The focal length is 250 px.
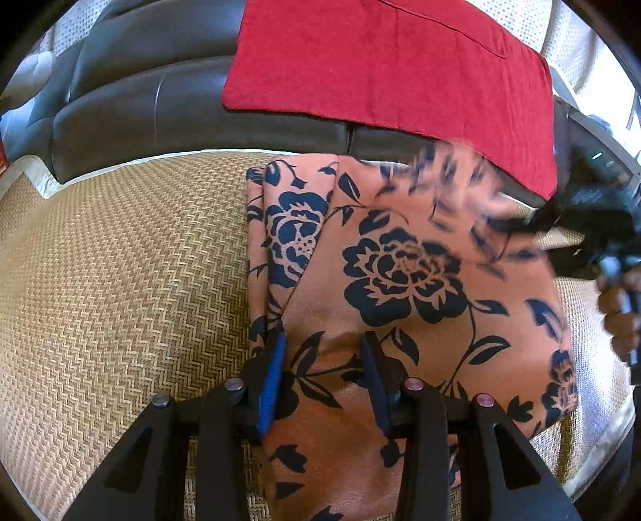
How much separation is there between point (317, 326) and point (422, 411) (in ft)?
0.24

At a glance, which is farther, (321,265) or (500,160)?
(500,160)

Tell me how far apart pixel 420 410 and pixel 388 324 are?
0.224 ft

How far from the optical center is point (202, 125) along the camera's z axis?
39.0cm

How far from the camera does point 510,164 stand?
1.429 feet

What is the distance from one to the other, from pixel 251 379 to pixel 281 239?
0.09 m

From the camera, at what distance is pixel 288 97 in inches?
15.07

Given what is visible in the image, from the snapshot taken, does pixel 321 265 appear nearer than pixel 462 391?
No

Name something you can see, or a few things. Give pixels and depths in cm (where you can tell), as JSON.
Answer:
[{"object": "woven straw mat", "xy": [120, 261]}, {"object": "orange floral garment", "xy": [401, 281], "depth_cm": 14.5}, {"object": "red cloth", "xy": [381, 60]}, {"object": "dark leather sofa", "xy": [140, 88]}]

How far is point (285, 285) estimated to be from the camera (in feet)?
0.46

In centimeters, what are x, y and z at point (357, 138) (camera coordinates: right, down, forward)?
(7.7, -27.4, 44.6)

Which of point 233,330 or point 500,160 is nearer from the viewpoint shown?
point 233,330

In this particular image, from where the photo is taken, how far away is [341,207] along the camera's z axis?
6.88 inches

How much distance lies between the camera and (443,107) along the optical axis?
0.37 meters

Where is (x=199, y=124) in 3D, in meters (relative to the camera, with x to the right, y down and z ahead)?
(-0.241, -0.297, 0.388)

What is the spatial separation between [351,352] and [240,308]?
75 millimetres

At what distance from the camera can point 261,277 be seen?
0.15 m

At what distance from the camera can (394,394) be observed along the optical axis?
75mm
